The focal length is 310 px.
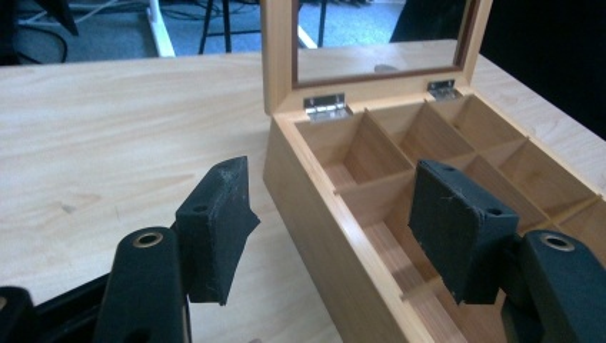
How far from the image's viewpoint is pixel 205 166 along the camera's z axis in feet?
0.92

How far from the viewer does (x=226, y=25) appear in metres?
1.08

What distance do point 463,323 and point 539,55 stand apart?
1.30 metres

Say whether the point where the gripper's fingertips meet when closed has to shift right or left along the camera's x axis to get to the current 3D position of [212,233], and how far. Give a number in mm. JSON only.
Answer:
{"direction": "left", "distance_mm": 31}

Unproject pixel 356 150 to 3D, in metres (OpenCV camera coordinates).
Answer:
(0.048, -0.019, 0.277)

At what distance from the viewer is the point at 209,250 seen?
2.86 inches

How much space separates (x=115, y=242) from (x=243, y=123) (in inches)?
6.46

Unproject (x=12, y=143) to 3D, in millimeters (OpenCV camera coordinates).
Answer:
(-244, -24, 258)

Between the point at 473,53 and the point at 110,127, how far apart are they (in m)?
0.36

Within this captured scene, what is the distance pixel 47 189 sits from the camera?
23.6cm

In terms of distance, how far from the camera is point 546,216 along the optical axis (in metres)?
0.21

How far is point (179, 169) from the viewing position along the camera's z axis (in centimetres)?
27.2

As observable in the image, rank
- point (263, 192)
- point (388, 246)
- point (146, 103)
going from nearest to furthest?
point (388, 246) < point (263, 192) < point (146, 103)

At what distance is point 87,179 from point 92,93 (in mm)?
116

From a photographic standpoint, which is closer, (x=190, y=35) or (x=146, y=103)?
(x=146, y=103)

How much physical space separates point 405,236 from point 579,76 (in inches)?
46.96

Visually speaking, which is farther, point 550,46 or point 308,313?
point 550,46

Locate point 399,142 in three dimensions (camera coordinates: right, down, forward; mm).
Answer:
(98, -30, 317)

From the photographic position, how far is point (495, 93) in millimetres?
482

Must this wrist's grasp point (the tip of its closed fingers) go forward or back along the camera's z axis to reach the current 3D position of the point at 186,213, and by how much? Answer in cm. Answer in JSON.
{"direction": "back", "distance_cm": 4.3}

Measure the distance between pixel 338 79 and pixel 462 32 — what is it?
146mm

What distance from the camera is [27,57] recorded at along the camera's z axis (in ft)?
3.97

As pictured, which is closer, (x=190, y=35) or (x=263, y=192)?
(x=263, y=192)

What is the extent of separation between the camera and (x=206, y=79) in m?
0.37

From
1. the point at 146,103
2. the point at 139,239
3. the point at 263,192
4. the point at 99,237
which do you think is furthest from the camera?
the point at 146,103

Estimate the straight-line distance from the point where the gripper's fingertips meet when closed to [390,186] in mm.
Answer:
116

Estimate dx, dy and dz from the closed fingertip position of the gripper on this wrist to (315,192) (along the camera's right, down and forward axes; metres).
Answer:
(-0.002, 0.005, 0.081)
